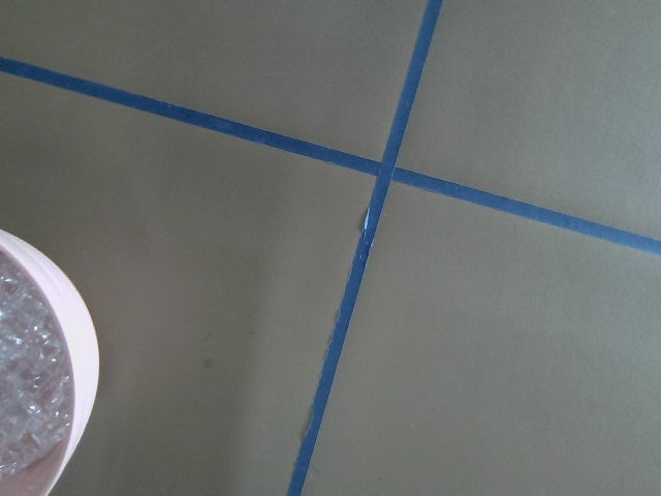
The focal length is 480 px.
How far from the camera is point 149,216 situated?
0.346 meters

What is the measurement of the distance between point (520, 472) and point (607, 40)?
0.326m

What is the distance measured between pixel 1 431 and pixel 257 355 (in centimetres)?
17.0

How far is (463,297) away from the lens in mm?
354

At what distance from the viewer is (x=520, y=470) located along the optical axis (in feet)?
1.189

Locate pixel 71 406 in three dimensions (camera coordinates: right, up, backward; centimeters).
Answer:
(-13.8, -8.5, -25.3)

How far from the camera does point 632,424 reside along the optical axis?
362 millimetres

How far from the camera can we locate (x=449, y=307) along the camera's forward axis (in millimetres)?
354

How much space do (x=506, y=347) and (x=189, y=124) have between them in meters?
0.284

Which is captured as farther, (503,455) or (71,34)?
(503,455)

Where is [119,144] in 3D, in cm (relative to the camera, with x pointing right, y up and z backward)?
(-15.3, 7.3, -34.3)

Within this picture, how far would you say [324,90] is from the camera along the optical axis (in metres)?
0.343

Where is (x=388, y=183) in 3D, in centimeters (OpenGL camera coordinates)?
(4.2, 4.6, -34.8)

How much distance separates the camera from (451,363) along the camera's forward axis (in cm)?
35.6

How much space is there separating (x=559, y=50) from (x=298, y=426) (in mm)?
334

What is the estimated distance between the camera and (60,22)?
0.337m

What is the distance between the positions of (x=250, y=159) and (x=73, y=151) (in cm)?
12.7

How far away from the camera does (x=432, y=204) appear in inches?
13.75

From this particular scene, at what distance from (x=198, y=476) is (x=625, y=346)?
33.5 centimetres
